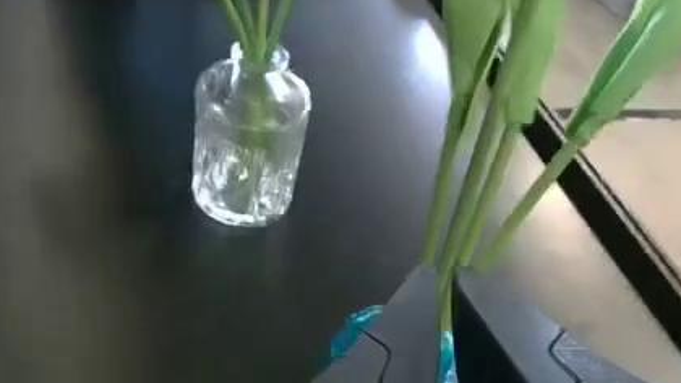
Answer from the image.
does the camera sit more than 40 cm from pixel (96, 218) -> Nope
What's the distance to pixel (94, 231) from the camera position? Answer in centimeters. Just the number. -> 31.5
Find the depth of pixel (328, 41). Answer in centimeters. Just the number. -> 50.2
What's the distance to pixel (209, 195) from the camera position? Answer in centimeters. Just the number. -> 33.1
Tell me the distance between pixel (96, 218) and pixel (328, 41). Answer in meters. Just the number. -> 0.271
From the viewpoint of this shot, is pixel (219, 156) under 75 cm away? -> Yep
